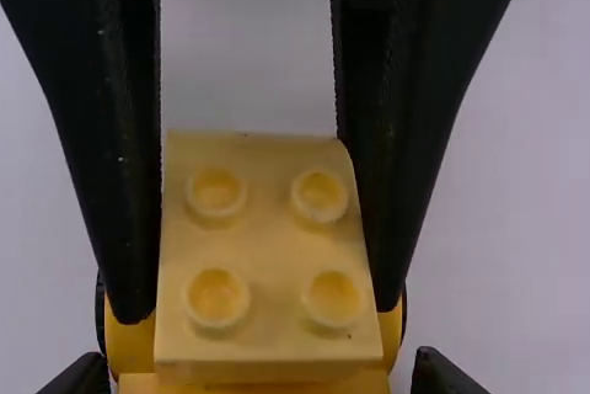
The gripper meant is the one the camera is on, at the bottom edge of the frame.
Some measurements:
- gripper translation to the pale block at pixel (267, 254): 0.1 cm to the right / 3.3 cm up / 0.6 cm back
